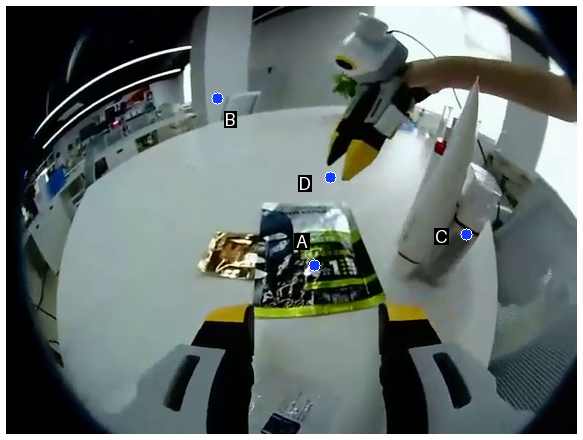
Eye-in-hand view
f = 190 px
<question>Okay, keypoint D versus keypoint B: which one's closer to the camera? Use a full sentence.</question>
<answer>Of keypoint D and keypoint B, the camera is closer to keypoint D.</answer>
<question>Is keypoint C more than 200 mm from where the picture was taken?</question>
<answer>no</answer>
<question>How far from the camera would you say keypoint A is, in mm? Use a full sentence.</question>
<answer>The camera sees keypoint A at a depth of 187 mm.</answer>
